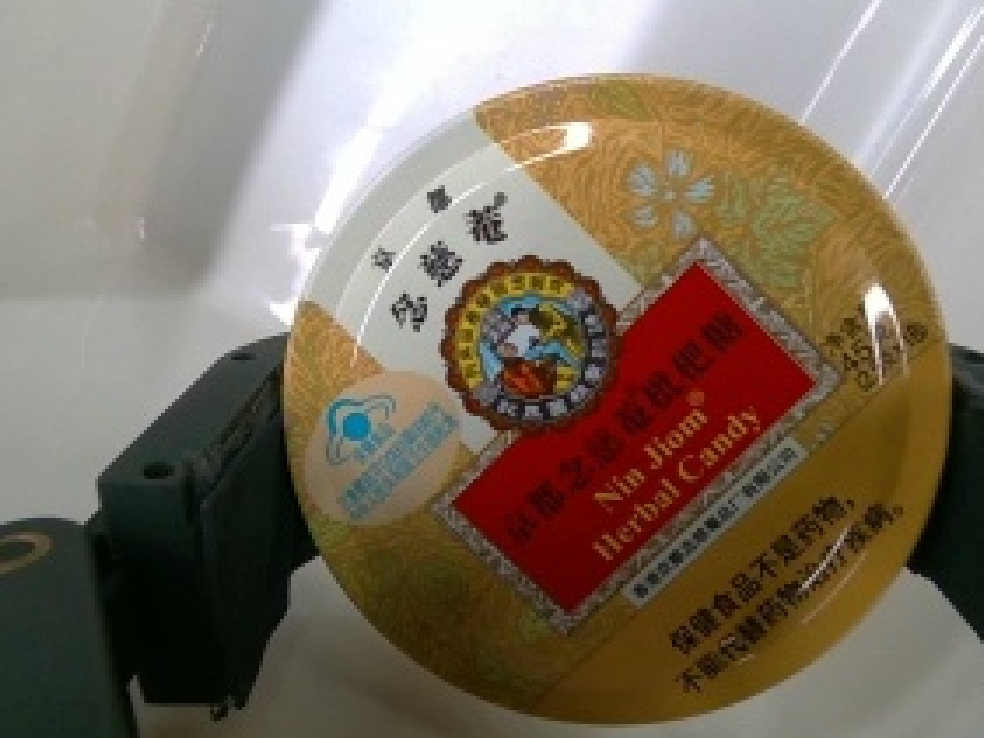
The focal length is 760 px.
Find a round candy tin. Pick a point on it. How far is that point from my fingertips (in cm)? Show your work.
Where the fingertips would meet: at (587, 410), depth: about 11.2 cm
Round candy tin: at (618, 365), depth: about 7.4 cm
Forward = object depth - fingertip depth = 7.4 - 11.2 = -3.8 cm
Right of the fingertips: about -0.1 cm
Down from the fingertips: about -0.7 cm
Total distance = sqrt(forward^2 + right^2 + down^2) = sqrt((-3.8)^2 + (-0.1)^2 + (-0.7)^2) = 3.9 cm
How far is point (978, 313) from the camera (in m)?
0.175
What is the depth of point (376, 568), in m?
0.079
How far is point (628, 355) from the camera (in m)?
0.074
